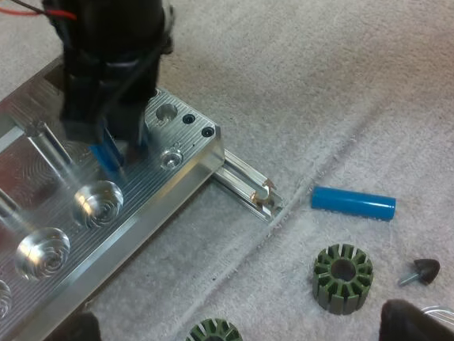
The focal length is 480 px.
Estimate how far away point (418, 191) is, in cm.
40.1
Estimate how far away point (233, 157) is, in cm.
41.4
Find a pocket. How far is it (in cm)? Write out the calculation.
Location: (99, 201)
Endpoints: (72, 212), (123, 196)
Size in the image = sqrt((123 - 72)^2 + (212 - 196)^2) = 53 px
True size: about 4.0 cm
Distance = focal length * true size / size in the image = 480 * 4.0 / 53 = 36.2 cm
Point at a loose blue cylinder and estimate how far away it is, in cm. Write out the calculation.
Location: (352, 202)
Endpoints: (312, 196), (394, 209)
Size in the image = sqrt((394 - 312)^2 + (209 - 196)^2) = 83 px
True size: about 6.4 cm
Distance = focal length * true size / size in the image = 480 * 6.4 / 83 = 37.0 cm
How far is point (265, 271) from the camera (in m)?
0.382
